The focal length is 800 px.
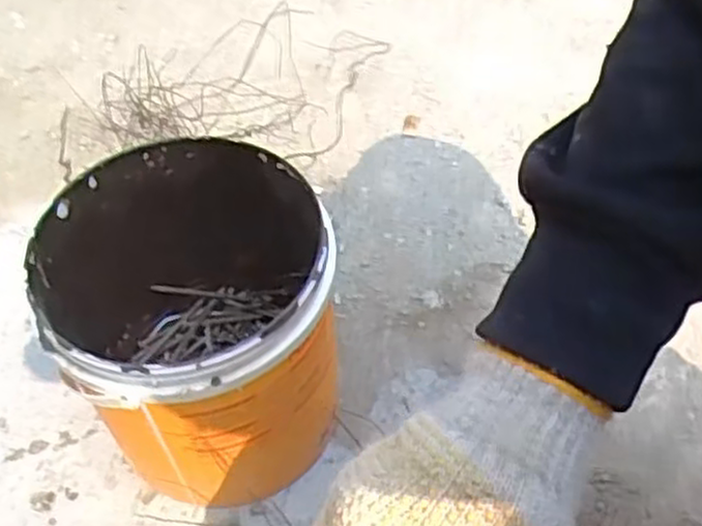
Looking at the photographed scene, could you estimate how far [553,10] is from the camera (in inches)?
29.39

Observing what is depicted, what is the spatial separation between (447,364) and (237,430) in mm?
182

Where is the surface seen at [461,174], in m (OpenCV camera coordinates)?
(0.088, -0.071, 0.641)

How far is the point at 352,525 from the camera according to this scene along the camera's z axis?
256 mm

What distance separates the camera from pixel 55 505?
489 mm

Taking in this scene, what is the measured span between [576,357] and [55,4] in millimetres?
715

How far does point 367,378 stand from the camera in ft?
1.751

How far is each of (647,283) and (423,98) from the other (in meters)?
0.451

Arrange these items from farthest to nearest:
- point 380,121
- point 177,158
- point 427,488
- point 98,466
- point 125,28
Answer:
point 125,28, point 380,121, point 98,466, point 177,158, point 427,488

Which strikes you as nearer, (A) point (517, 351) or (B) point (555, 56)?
(A) point (517, 351)

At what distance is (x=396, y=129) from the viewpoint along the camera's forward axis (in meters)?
0.672

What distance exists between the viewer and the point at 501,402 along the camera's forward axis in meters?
0.270

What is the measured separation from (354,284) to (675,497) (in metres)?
0.252

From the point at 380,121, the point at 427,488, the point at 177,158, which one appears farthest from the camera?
the point at 380,121

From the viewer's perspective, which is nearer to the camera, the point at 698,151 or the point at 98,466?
the point at 698,151

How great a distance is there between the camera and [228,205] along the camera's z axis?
499mm

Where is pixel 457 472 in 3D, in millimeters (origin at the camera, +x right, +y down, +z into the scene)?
(34, 67, 256)

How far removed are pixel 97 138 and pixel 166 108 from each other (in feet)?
0.343

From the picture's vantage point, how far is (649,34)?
0.279 m

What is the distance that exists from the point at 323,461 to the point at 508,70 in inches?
15.36

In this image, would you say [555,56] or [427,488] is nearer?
[427,488]

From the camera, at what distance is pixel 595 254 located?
0.268m

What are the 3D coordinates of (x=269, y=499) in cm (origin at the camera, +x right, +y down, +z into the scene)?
(-4.9, 14.3, 48.8)
